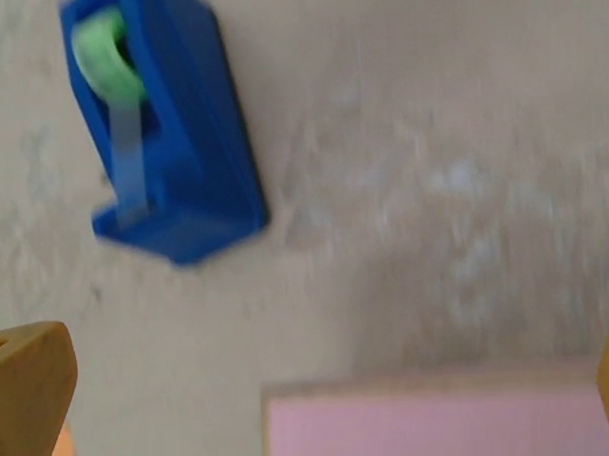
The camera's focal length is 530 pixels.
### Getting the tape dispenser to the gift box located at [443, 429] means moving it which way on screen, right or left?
right

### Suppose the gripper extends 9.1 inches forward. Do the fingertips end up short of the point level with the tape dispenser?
No

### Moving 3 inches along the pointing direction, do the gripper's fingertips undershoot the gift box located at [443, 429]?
No

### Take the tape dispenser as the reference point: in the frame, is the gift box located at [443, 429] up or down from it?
down

